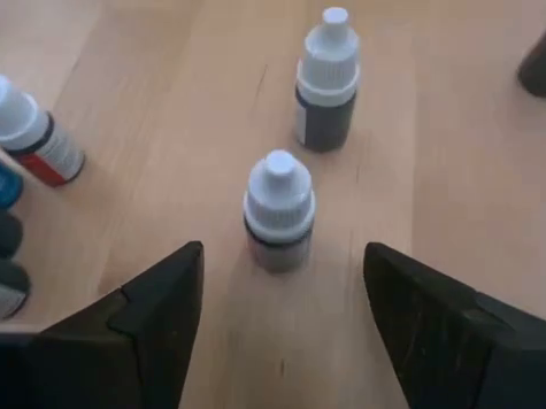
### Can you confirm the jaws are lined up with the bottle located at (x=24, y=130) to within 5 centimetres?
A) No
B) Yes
A)

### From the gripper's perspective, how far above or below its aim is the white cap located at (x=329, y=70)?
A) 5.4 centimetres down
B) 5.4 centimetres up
B)

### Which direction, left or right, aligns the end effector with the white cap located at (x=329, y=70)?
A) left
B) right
B)

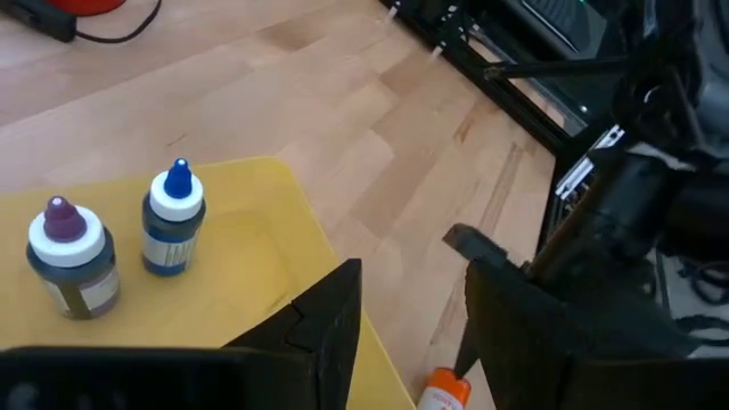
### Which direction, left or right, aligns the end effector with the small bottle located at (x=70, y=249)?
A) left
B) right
A)

